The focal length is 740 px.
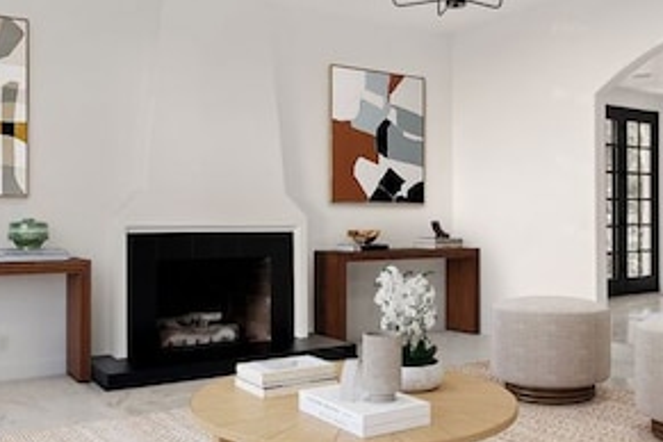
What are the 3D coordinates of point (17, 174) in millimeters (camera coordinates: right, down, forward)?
(-2020, -298, 4593)

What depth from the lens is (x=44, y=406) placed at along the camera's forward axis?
401 cm

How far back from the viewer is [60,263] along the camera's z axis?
14.4ft

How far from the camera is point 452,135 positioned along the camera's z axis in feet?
22.5

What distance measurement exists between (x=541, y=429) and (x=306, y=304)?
85.0 inches

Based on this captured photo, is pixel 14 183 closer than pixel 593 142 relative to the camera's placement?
Yes

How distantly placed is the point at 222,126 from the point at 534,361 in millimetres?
2609

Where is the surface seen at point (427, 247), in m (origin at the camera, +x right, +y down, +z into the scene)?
(0.81, 0.23, 6.41)

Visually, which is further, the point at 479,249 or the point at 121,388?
the point at 479,249

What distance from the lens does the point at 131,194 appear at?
193 inches

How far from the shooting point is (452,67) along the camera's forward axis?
6.87 metres

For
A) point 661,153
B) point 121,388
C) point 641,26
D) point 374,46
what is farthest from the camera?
point 661,153

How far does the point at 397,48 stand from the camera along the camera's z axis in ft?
21.5

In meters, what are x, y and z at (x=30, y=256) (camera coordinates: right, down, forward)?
(-1.86, 0.22, 4.42)

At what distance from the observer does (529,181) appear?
6177mm

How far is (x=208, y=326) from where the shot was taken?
5210 mm

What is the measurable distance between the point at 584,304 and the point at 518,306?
41 cm

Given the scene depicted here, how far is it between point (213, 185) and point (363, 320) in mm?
2012

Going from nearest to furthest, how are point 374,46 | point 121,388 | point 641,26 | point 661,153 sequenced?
point 121,388 < point 641,26 < point 374,46 < point 661,153

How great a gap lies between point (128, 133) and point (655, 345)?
3500mm

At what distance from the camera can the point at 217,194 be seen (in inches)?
202

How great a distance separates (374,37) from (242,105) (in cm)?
168
